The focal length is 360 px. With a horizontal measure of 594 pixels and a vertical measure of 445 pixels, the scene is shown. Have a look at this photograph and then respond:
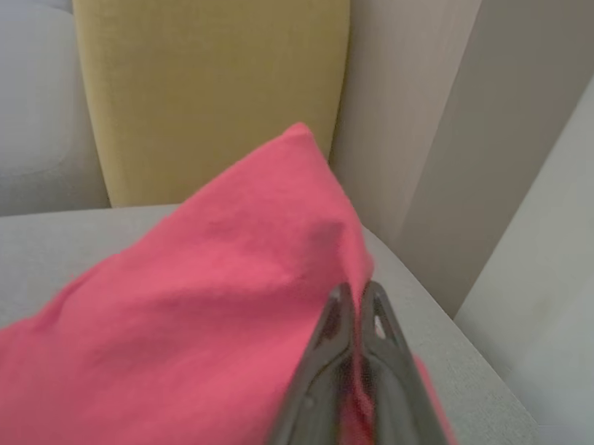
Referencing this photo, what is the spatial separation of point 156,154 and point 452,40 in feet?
1.167

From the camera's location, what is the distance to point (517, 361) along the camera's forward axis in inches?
19.97

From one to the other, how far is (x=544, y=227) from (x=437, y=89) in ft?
0.872

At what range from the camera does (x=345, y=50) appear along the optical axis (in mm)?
484

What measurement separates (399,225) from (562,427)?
1.310 ft

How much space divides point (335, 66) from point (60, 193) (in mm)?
395

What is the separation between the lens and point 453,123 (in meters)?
0.391

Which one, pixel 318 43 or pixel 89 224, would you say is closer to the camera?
pixel 89 224

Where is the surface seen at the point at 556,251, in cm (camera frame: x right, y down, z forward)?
(36.5, 3.8, 45.4)

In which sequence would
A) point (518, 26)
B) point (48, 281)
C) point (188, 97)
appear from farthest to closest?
point (188, 97), point (518, 26), point (48, 281)

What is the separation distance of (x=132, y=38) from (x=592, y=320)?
633 mm

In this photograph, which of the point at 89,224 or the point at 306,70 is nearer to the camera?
the point at 89,224

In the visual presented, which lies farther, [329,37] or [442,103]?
[329,37]

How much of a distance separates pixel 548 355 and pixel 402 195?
0.329 metres

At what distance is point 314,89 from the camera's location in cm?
49.0

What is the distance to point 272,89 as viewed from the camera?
1.536 feet

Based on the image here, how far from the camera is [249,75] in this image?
45.0 cm

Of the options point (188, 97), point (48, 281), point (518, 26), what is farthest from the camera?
point (188, 97)

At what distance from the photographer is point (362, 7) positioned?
474 mm

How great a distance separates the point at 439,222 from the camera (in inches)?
18.59

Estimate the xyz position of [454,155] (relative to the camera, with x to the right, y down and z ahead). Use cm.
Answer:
(18.8, -8.1, 41.6)

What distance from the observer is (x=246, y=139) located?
0.492 m

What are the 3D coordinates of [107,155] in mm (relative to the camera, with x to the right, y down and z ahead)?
(-240, -84, 512)
